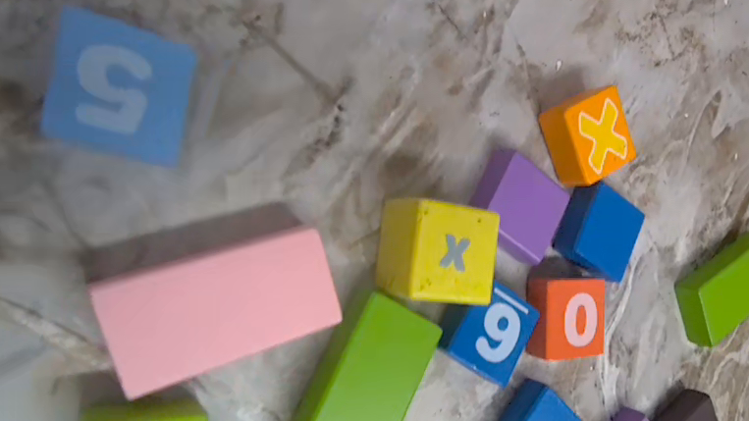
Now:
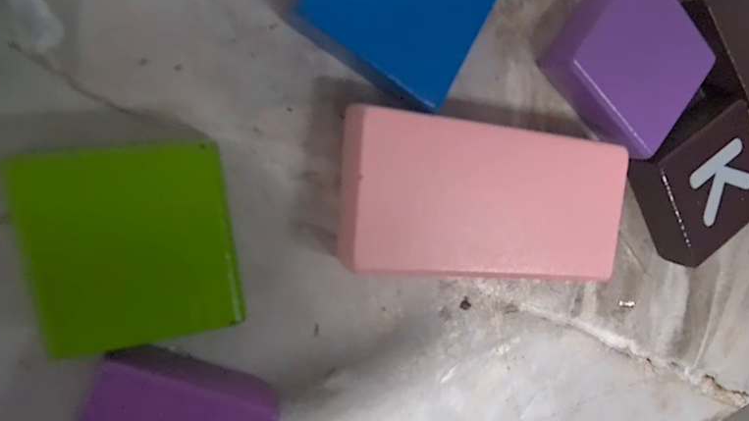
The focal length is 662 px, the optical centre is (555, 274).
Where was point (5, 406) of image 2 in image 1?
out of view
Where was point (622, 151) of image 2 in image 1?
out of view
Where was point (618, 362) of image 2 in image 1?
out of view
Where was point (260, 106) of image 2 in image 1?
out of view
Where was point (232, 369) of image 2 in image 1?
out of view
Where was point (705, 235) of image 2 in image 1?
out of view
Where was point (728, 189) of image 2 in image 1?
out of view
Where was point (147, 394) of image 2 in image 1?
out of view
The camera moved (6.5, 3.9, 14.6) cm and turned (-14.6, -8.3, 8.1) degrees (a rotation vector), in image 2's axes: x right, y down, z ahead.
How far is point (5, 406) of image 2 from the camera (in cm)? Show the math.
Match in image 1: out of view, so can't triangulate
Depth by eye ≈ 11.5 cm
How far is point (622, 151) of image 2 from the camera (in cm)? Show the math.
Match in image 1: out of view, so can't triangulate
Depth by eye ≈ 14.7 cm
